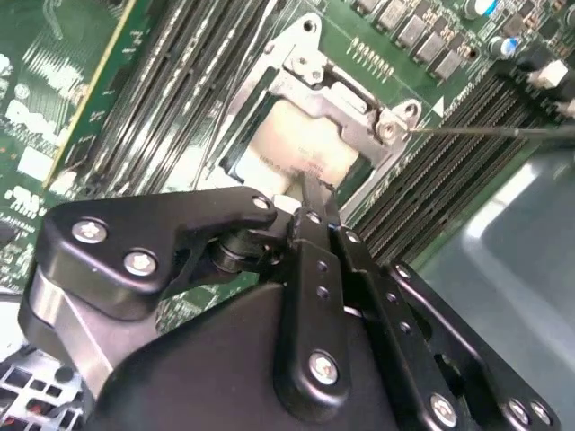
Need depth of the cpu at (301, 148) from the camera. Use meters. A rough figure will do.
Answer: Seen from the camera, the cpu at (301, 148) lies at a depth of 0.15 m.
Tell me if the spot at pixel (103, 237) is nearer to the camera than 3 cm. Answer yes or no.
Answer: no
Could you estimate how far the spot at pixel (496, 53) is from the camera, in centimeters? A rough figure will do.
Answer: Measured from the camera, the spot at pixel (496, 53) is 15 cm away.
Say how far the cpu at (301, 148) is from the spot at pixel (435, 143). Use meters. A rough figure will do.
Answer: The segment joining the cpu at (301, 148) and the spot at pixel (435, 143) has a length of 0.06 m.
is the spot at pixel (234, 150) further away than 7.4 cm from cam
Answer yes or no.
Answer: yes
